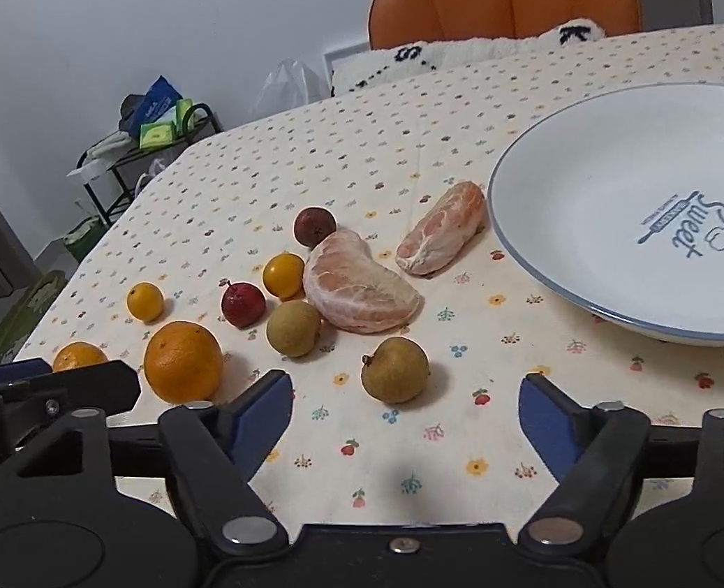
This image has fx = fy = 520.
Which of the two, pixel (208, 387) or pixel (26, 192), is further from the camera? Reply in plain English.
Given pixel (208, 387) and pixel (26, 192), the farther one from the lens is pixel (26, 192).
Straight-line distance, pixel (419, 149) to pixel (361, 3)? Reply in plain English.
distance from pixel (419, 149) to pixel (361, 3) is roughly 1477 mm
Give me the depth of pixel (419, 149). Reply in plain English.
From the lens, pixel (419, 149) is about 391 mm away.
